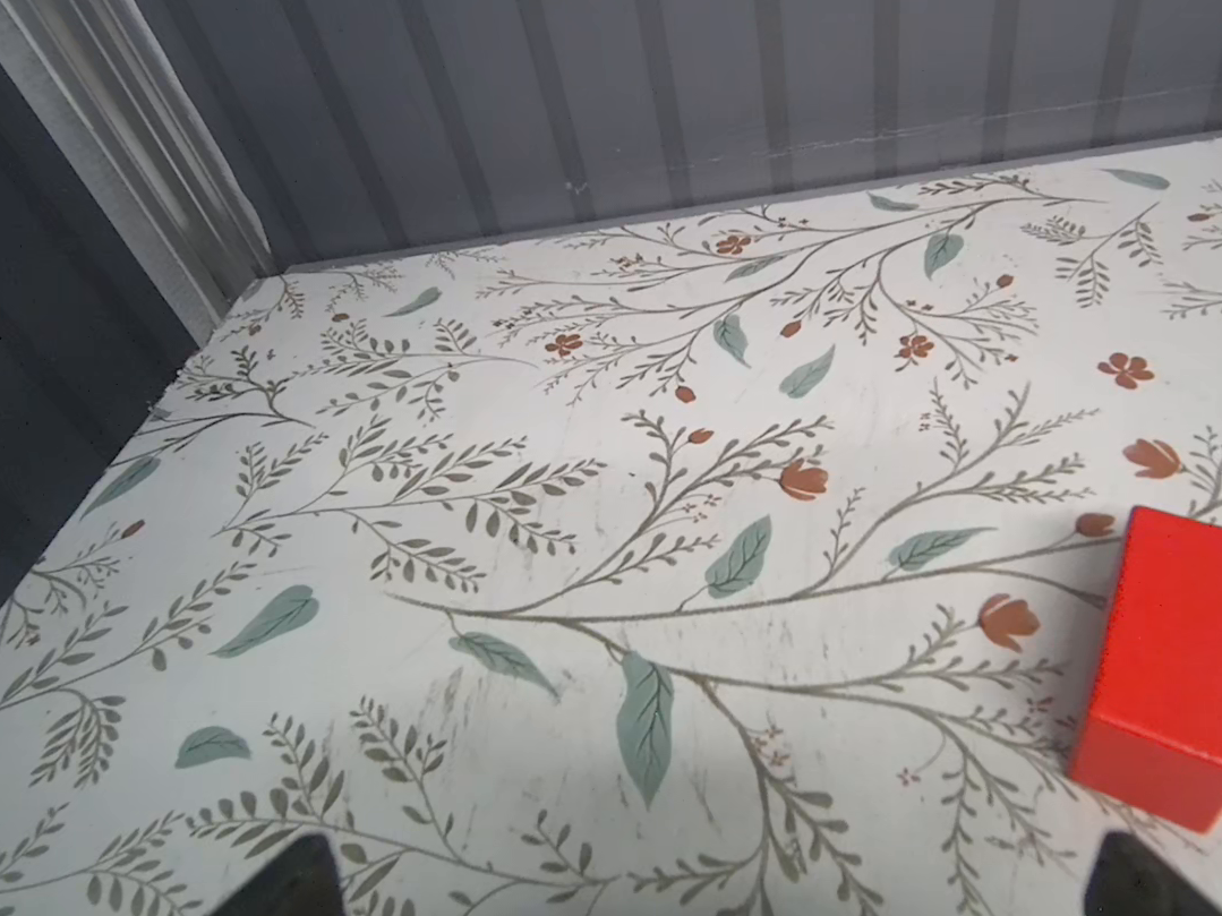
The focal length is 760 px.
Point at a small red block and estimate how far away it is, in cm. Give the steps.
Pixel: (1167, 738)
Edge pixels: (1149, 811), (1217, 527)
Span in the image = √((1217 − 1149)² + (811 − 527)²) = 292 px
Actual span ≈ 6.2 cm
Distance from the camera = focal length × actual span / span in the image = 760 × 6.2 / 292 = 16.1 cm
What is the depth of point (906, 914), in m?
0.160
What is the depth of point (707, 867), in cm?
17.1
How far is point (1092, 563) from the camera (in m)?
0.210
